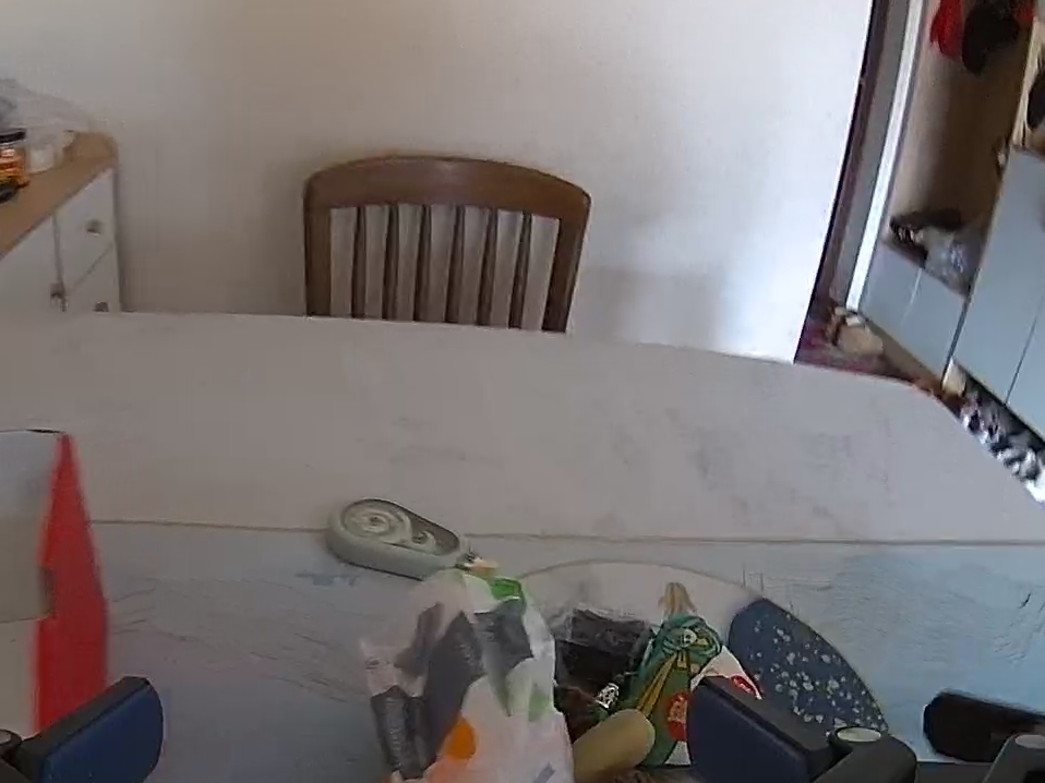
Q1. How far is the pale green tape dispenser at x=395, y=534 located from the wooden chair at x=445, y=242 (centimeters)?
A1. I get 92.4 cm.

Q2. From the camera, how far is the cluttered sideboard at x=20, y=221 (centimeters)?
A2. That's 86.6 cm.

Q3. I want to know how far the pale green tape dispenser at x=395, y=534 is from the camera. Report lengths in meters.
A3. 0.444 m or so.

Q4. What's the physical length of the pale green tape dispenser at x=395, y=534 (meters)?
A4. Estimated 0.079 m.

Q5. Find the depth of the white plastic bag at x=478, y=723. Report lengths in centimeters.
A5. Somewhere near 25.9 cm.

